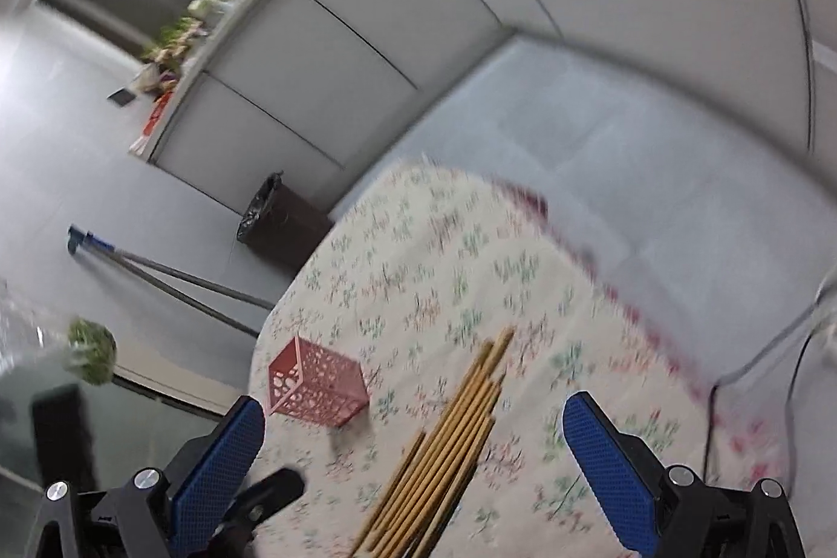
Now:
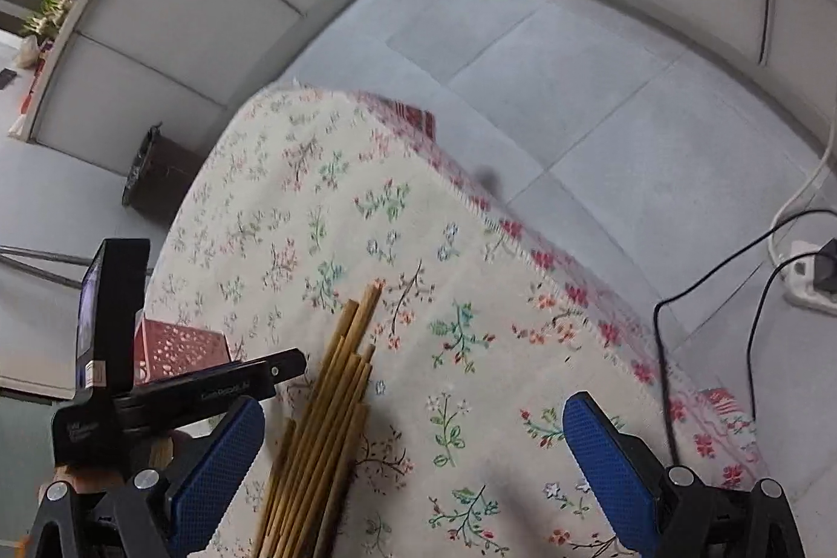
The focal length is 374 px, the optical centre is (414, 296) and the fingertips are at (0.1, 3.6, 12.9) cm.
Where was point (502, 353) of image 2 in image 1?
[599, 379]
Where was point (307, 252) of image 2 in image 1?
[450, 302]
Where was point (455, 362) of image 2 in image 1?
[566, 386]
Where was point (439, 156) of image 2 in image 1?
[559, 238]
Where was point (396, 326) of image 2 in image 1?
[524, 360]
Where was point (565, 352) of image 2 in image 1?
[643, 378]
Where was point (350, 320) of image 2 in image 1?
[486, 355]
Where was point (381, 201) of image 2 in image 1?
[516, 268]
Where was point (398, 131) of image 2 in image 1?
[527, 214]
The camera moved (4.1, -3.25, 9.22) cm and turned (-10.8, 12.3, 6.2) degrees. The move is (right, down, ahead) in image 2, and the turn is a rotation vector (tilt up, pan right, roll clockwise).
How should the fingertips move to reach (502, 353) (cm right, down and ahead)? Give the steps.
Same point in image 1: (599, 379)
Lens distortion: too large to triangulate
Estimated depth ≈ 20.2 cm
Right of the camera ≈ 4.9 cm
Down from the camera ≈ 3.2 cm
Offset = (right, down, depth) - fingertips = (4.9, 3.2, 20.2) - (0.1, 3.6, 12.9) = (4.8, -0.4, 7.3) cm
Would closing now pinch that exact spot? no
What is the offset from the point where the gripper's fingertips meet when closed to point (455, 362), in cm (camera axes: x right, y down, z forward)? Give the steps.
Same point in image 1: (566, 386)
Lens distortion: too large to triangulate
Estimated depth ≈ 21.8 cm
Right of the camera = (x - centre x) · depth / focal length = (455 - 414) · 21.8 / 374 = 2.4 cm
Down from the camera = (y - centre y) · depth / focal length = (362 - 296) · 21.8 / 374 = 3.8 cm
Offset = (right, down, depth) - fingertips = (2.4, 3.8, 21.8) - (0.1, 3.6, 12.9) = (2.3, 0.2, 8.9) cm
Would closing now pinch that exact spot? no
